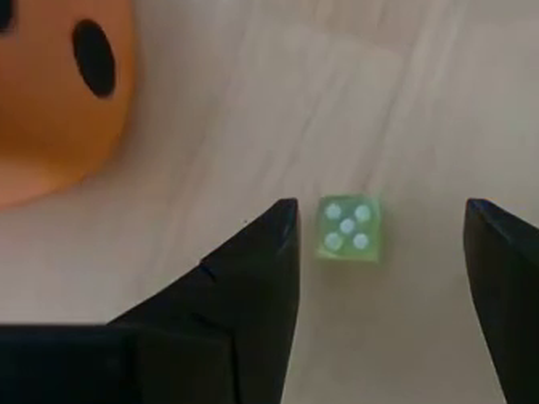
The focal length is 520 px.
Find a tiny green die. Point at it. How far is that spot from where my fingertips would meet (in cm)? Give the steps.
Where the fingertips would meet: at (376, 223), depth ≈ 11.0 cm
Tiny green die: at (348, 228), depth ≈ 12.6 cm
Ahead = object depth − fingertip depth = 12.6 − 11.0 = 1.6 cm
Right of the fingertips ≈ -0.5 cm
Down from the fingertips ≈ 0.4 cm
Distance = √(ahead² + right² + down²) = √(1.6² + (-0.5)² + 0.4²) = 1.7 cm
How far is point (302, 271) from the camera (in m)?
0.129
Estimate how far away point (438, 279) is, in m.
0.127
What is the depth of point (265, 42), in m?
0.141
